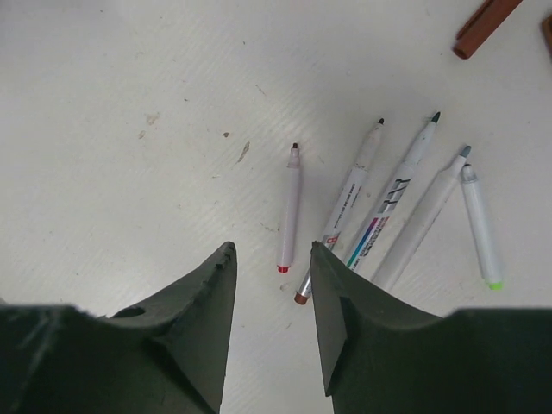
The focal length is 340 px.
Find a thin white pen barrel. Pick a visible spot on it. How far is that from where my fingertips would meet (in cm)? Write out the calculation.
Where the fingertips would meet: at (274, 249), depth ≈ 14.9 cm
Thin white pen barrel: at (478, 213), depth ≈ 20.3 cm
Forward = object depth - fingertip depth = 20.3 - 14.9 = 5.4 cm
Right of the fingertips ≈ 12.4 cm
Down from the fingertips ≈ -1.5 cm
Total distance = sqrt(forward^2 + right^2 + down^2) = sqrt(5.4^2 + 12.4^2 + (-1.5)^2) = 13.6 cm
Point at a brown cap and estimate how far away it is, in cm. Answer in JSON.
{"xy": [493, 12], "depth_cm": 17.9}
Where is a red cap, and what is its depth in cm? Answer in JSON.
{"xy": [302, 299], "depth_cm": 22.9}
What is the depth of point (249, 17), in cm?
20.6
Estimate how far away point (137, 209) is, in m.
0.24
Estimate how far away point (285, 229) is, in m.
0.23
